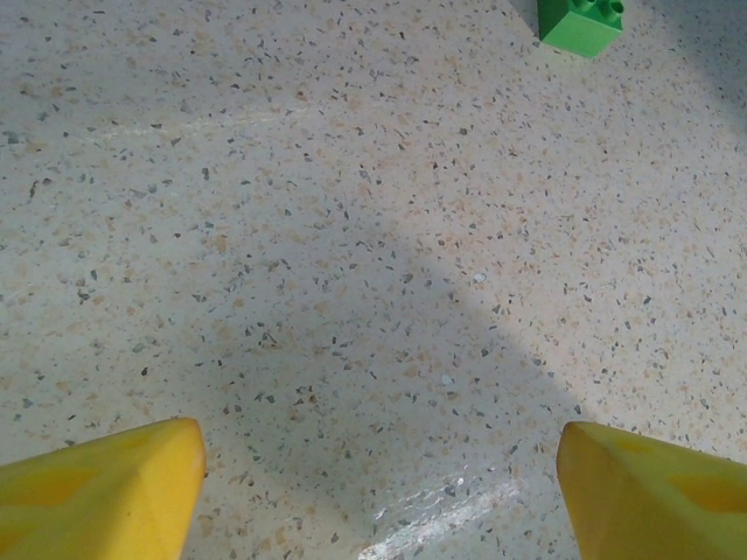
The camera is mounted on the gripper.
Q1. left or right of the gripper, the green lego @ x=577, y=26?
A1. right

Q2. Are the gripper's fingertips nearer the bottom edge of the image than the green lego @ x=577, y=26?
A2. yes

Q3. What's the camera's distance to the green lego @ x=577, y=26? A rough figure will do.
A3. ~0.21 meters

